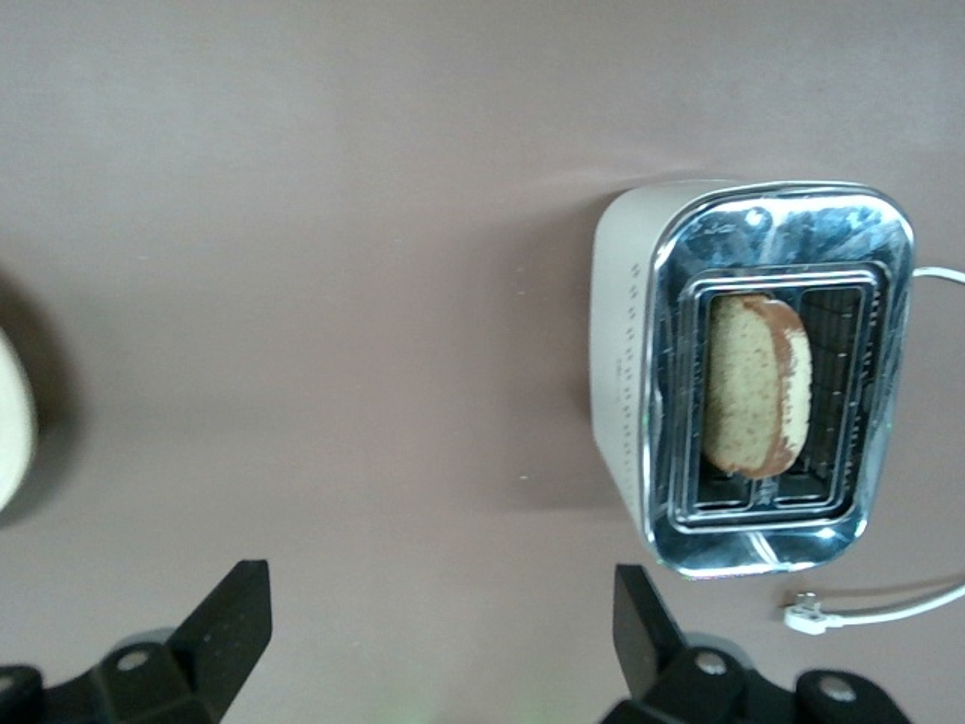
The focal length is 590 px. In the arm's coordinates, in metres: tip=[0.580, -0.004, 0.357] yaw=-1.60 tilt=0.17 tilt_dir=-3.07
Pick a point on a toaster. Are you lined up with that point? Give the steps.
Toaster: pixel (822, 248)
Going straight down, the gripper lands at: (461, 318)
Offset right in the picture: about 0.202 m
Offset up in the picture: about 0.074 m
Picture right, in the arm's axes = (cos(yaw), sin(yaw)) = (cos(-1.60), sin(-1.60)) = (-0.029, -1.000)
Picture up, in the arm's axes = (-sin(yaw), cos(yaw)) = (1.000, -0.029)
Move = offset right * picture right + offset up * picture up = 0.202 * (-0.029, -1.000) + 0.074 * (1.000, -0.029) = (0.068, -0.204) m
Goal = tip + move = (0.580, -0.004) + (0.068, -0.204) = (0.648, -0.208) m
Distance to move = sqrt(0.068^2 + (-0.204)^2) = 0.215 m
Lined up (within 0.02 m)? 0.215 >= 0.02, so no
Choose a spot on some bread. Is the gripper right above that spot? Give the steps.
Bread: pixel (759, 350)
Going straight down, the gripper lands at: (461, 318)
Offset right in the picture: about 0.168 m
Offset up in the picture: about 0.019 m (measured parallel to the ground, though from here the point appears below the landing spot)
Picture right, in the arm's axes = (cos(yaw), sin(yaw)) = (cos(-1.60), sin(-1.60)) = (-0.029, -1.000)
Picture up, in the arm's axes = (-sin(yaw), cos(yaw)) = (1.000, -0.029)
Move = offset right * picture right + offset up * picture up = 0.168 * (-0.029, -1.000) + 0.019 * (1.000, -0.029) = (0.014, -0.169) m
Goal = tip + move = (0.580, -0.004) + (0.014, -0.169) = (0.594, -0.173) m
Distance to move = sqrt(0.014^2 + (-0.169)^2) = 0.170 m
Lined up (within 0.02 m)? 0.170 >= 0.02, so no
